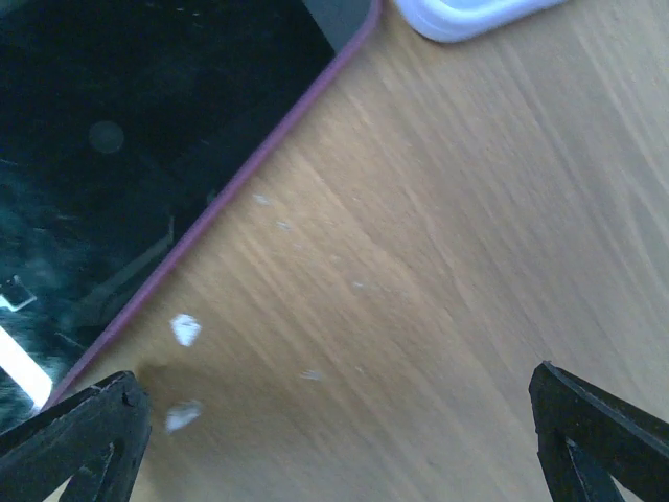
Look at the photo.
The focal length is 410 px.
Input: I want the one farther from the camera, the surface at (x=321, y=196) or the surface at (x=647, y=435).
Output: surface at (x=321, y=196)
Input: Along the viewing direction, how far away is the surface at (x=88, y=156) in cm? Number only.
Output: 8.8
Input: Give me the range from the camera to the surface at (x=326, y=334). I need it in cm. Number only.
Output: 10.9
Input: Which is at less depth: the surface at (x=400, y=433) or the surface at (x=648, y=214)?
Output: surface at (x=400, y=433)
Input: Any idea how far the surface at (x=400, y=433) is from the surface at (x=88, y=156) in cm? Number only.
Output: 10.6
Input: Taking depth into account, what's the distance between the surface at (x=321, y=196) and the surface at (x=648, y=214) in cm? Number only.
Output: 11.3
